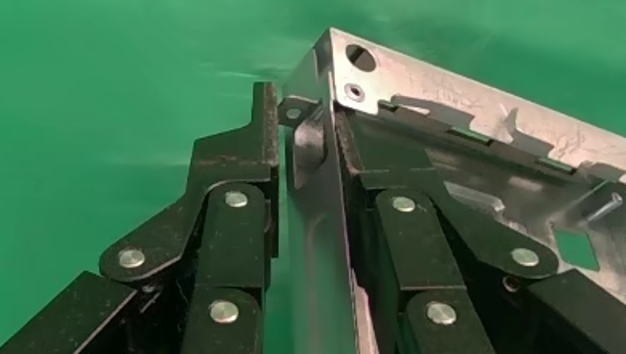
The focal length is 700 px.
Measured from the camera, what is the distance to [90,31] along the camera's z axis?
8.03 inches

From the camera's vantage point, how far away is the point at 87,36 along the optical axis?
20.4cm

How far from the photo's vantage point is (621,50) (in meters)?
0.264

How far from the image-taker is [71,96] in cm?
20.2
